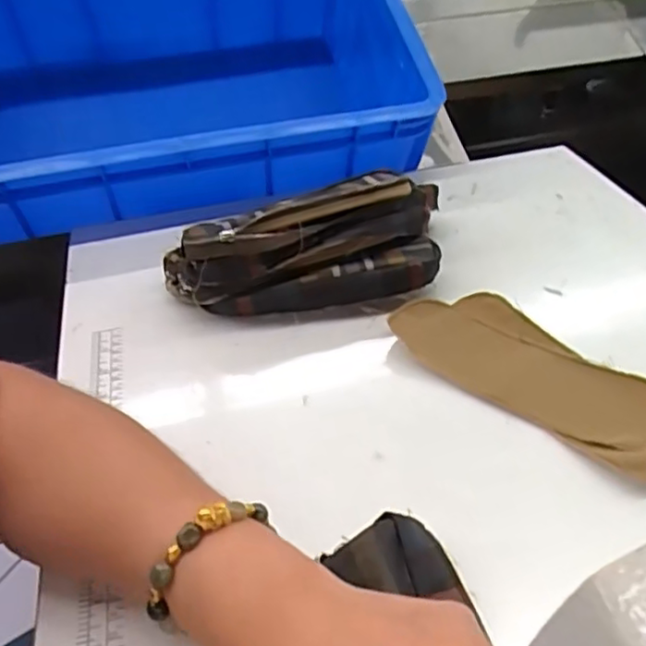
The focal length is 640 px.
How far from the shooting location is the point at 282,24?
0.872m

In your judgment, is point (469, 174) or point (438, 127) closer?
point (469, 174)

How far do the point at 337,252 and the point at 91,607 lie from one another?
0.292 metres

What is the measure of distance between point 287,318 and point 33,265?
12.17 inches

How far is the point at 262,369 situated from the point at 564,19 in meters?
0.833

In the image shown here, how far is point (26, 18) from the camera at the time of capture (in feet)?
2.593

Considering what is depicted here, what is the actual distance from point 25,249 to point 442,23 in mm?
726

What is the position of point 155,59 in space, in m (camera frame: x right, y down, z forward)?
(-0.228, -0.360, 0.868)

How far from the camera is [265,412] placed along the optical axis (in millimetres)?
427

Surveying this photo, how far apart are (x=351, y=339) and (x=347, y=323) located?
0.017 m

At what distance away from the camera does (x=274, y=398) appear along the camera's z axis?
435 millimetres

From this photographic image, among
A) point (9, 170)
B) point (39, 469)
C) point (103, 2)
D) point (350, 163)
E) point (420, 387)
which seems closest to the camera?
point (39, 469)

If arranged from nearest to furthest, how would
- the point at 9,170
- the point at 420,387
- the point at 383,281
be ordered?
the point at 420,387, the point at 383,281, the point at 9,170

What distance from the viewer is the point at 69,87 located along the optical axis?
837 mm

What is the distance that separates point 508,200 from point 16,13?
64.0 cm

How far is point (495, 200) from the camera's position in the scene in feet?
2.048

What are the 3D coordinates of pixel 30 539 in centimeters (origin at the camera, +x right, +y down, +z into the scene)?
(-14.6, 10.8, 31.7)

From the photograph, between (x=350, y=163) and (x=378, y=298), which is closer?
(x=378, y=298)

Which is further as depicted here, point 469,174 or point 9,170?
point 469,174

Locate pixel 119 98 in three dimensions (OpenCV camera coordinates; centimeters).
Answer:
(-26.6, -29.5, 83.3)

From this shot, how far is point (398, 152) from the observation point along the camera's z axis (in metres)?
0.665

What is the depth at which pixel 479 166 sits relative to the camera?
67.7cm

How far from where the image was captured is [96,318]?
19.96 inches
